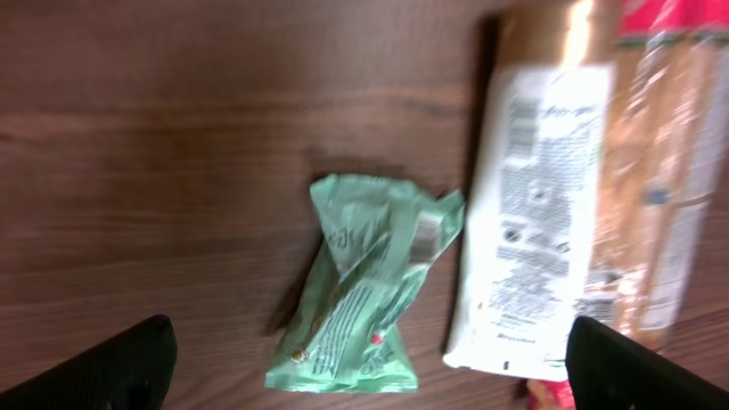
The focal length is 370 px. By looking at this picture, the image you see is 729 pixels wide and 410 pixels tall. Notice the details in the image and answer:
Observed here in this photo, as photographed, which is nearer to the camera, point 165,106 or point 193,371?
point 165,106

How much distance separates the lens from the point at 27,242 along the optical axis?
184mm

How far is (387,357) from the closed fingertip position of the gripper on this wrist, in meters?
0.124

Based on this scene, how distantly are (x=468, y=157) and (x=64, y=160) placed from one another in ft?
0.660

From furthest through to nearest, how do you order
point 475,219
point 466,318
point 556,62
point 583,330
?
point 466,318, point 475,219, point 556,62, point 583,330

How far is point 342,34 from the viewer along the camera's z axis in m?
0.172

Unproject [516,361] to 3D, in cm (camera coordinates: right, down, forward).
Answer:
(9.1, 9.3, 22.2)

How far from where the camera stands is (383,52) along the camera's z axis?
7.00 inches

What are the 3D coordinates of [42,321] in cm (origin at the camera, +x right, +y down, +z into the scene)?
(-17.7, 6.3, 20.0)

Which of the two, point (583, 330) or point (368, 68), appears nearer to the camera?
point (583, 330)

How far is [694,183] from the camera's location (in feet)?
0.627

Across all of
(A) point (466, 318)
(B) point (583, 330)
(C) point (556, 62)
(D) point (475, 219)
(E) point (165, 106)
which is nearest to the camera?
(B) point (583, 330)

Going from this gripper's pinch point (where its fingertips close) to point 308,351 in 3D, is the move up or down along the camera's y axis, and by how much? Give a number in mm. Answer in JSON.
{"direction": "down", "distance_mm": 40}

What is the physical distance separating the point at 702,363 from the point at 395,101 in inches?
12.86

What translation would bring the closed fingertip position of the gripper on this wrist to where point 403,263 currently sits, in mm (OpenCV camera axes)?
(19, -6, 87)

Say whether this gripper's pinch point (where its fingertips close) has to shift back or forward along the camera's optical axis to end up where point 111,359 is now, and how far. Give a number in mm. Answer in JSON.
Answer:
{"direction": "back", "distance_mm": 22}

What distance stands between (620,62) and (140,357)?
0.213m

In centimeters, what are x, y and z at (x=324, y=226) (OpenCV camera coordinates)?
(-2.1, 1.0, 18.3)

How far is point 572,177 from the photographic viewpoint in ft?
0.544

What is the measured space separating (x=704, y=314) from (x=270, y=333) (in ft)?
1.030

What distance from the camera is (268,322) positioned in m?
0.221

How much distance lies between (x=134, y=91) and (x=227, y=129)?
0.043 metres

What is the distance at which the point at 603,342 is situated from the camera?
2.99 inches

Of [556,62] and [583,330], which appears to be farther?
[556,62]

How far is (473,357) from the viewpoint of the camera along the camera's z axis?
0.229 metres

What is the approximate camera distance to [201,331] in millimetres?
216

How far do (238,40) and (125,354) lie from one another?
0.140m
